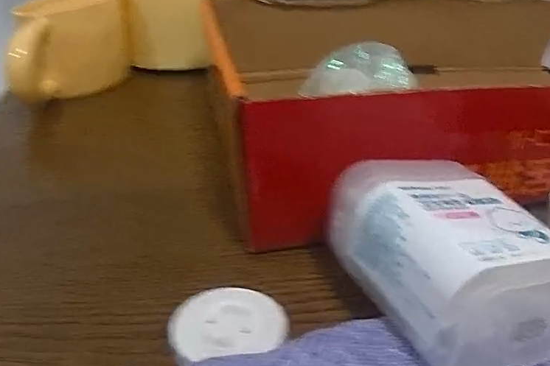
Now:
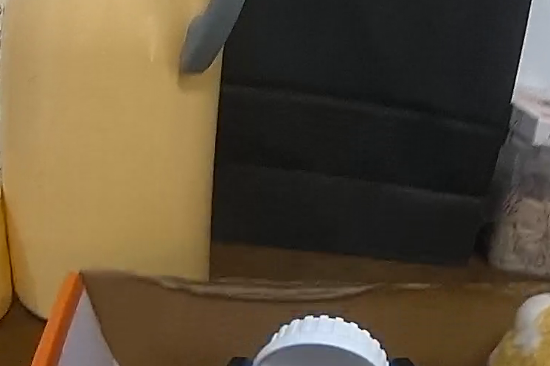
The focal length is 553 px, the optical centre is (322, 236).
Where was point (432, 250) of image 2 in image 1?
hidden
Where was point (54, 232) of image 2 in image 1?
[168, 1]
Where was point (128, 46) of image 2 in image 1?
out of view
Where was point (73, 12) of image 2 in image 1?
out of view
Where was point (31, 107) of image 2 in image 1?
out of view
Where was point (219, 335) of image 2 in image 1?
[297, 35]
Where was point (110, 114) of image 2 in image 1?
out of view
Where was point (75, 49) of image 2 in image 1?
out of view
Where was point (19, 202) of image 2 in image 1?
out of view
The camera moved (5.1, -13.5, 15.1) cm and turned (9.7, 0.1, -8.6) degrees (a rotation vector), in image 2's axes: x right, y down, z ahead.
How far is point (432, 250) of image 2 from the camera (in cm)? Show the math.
Match in image 1: hidden, so can't triangulate
Depth by eye ~ 46.2 cm
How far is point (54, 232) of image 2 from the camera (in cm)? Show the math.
Match in image 1: (168, 1)
Lens distortion: too large to triangulate
Depth by eye ~ 28.7 cm
